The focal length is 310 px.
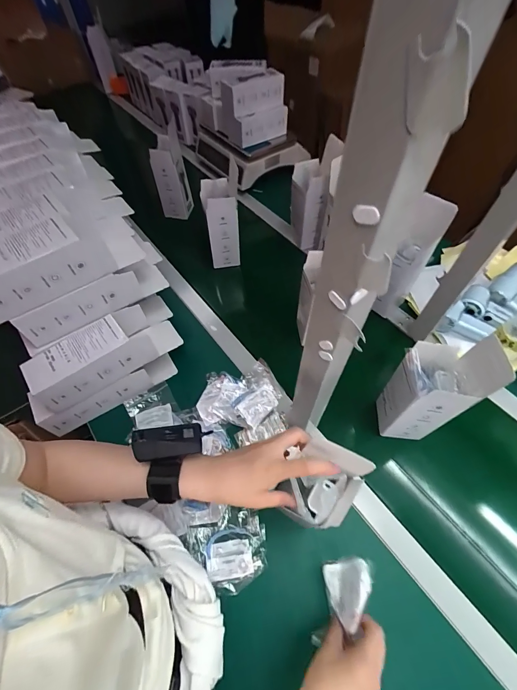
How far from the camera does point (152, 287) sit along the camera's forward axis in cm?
58.3

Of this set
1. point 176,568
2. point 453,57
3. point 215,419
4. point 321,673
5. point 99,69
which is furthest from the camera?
point 99,69

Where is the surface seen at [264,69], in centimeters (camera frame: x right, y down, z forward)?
(1.6, -76.1, 85.1)

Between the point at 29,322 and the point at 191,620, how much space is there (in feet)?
1.519

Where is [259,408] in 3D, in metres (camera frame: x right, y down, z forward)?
(0.001, 0.117, 0.573)

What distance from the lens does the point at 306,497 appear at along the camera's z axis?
0.368 meters

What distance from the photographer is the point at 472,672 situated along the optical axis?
390 millimetres

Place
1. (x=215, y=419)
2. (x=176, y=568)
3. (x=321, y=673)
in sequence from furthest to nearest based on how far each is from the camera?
(x=215, y=419) > (x=176, y=568) > (x=321, y=673)

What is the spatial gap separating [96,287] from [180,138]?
92.8 cm

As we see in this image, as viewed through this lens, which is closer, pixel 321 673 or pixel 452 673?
pixel 321 673

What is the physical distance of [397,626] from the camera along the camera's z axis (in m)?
0.432

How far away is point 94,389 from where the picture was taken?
543 mm

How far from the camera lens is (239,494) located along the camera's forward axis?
330mm

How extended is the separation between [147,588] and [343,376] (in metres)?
0.694

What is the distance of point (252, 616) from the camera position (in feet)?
1.615

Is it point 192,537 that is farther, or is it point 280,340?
point 280,340

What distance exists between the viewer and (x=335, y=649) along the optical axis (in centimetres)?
34.5

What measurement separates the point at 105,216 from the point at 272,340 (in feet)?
1.945

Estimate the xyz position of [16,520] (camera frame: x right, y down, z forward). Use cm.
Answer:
(-16.7, 12.1, 21.3)

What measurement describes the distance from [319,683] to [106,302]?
22.67 inches

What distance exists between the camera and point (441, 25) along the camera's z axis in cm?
11.1

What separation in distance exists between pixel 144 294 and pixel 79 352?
0.492 ft

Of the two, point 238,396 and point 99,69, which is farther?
point 99,69
